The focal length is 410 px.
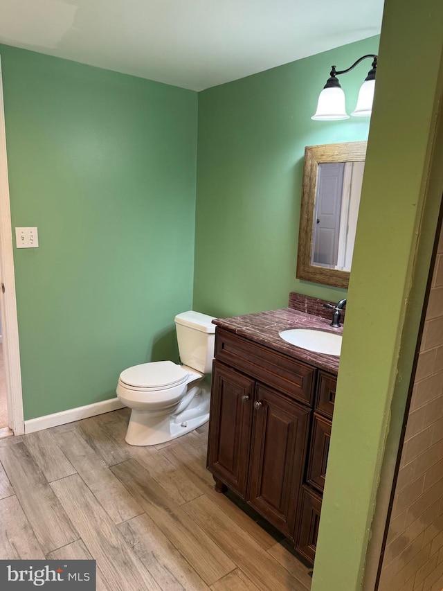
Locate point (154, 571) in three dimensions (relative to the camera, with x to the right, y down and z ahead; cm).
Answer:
(-27, 109, 164)

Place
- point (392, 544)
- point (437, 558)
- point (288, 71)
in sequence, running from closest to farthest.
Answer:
point (392, 544) < point (437, 558) < point (288, 71)

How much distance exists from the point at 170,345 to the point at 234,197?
1183 millimetres

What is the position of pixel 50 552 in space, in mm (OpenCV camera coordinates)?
(-703, 1053, 1697)

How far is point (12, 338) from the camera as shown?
2383 millimetres

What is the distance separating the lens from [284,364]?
1667 millimetres

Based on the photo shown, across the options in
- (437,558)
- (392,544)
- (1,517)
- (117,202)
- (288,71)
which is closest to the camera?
(392,544)

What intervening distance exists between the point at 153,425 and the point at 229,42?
2.13 meters

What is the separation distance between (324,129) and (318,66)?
0.31m

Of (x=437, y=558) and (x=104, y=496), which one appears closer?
(x=437, y=558)

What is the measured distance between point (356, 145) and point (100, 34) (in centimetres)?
132

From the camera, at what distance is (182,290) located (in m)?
3.06

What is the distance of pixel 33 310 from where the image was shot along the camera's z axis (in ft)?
8.00

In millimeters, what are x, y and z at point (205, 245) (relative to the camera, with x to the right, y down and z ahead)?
(-116, -355, 2943)

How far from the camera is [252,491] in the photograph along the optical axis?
187 centimetres

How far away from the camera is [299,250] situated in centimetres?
228

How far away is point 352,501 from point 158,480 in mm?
1332

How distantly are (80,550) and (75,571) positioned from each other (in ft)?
0.30

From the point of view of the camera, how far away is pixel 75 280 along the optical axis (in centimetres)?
256

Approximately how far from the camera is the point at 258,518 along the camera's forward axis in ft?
6.39

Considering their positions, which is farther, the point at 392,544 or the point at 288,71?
the point at 288,71

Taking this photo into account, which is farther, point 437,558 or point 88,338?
point 88,338

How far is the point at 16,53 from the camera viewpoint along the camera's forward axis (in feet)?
7.06
